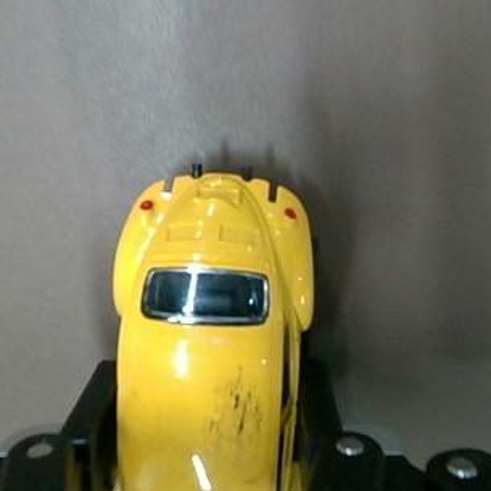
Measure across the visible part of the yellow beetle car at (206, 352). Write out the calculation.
Actual span ≈ 3.8 cm
Edges: (118, 352), (298, 352)
Apparent span = 298 - 118 = 180 px
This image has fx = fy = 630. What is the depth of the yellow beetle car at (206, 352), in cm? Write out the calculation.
Depth = focal length × actual span / apparent span = 630 × 3.8 / 180 = 13.3 cm
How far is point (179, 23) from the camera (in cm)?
16.3
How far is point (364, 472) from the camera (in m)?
0.109
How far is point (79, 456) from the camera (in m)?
0.122
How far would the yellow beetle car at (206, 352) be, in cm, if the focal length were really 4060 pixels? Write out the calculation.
Depth = focal length × actual span / apparent span = 4060 × 3.8 / 180 = 85.7 cm
